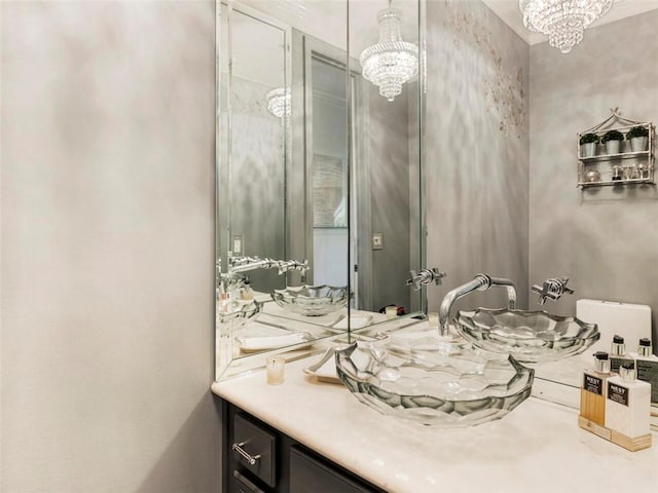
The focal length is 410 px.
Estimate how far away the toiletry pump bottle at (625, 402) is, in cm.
84.3
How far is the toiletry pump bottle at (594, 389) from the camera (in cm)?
91.6
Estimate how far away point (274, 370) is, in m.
1.240
